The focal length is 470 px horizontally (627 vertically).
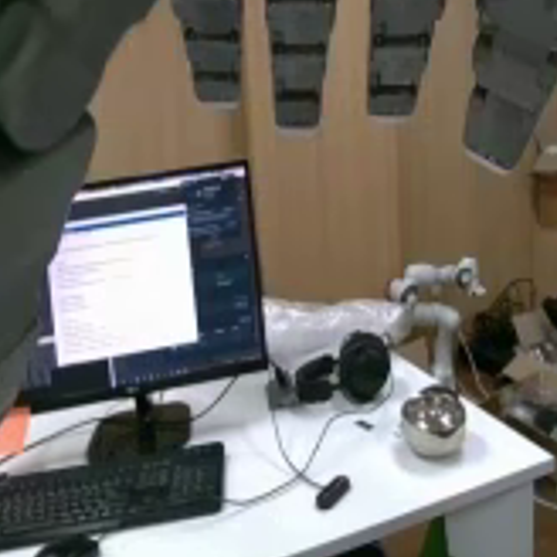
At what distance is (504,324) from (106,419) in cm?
257.9

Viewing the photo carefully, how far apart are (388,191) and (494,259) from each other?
98.5cm

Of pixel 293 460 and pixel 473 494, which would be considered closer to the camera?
pixel 473 494

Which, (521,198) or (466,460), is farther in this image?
(521,198)

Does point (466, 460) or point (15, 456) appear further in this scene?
point (15, 456)

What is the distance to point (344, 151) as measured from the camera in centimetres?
264.4

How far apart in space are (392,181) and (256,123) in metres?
0.848

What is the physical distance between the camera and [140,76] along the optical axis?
2476 mm

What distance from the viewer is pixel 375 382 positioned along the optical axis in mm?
980

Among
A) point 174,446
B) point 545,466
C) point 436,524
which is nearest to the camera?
point 545,466

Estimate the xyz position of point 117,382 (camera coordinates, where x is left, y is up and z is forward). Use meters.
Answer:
(0.320, -0.155, 0.919)

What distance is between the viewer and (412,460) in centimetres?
78.8

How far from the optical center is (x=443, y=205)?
3.059 m

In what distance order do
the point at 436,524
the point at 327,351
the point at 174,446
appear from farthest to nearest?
the point at 436,524
the point at 327,351
the point at 174,446

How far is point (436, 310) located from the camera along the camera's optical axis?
2671mm

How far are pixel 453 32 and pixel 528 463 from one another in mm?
2709

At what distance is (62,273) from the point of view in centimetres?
90.7

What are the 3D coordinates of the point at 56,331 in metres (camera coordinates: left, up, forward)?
(0.437, -0.078, 0.906)

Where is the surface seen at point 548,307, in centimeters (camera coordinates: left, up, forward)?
(-142.2, -11.5, 245.4)

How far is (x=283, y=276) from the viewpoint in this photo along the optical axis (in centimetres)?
264.6

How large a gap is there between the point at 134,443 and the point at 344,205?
1.975 m

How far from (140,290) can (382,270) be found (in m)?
2.070

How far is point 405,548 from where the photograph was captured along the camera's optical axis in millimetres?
1696
